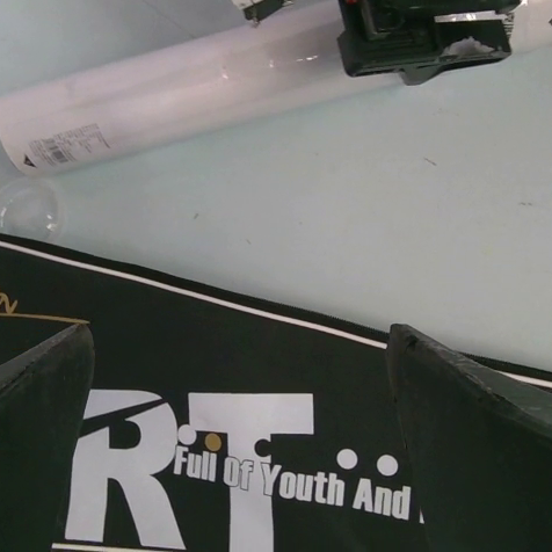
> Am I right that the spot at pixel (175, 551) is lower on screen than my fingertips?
Yes
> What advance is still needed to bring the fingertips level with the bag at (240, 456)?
Approx. 3.3 cm
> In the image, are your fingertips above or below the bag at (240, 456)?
Above
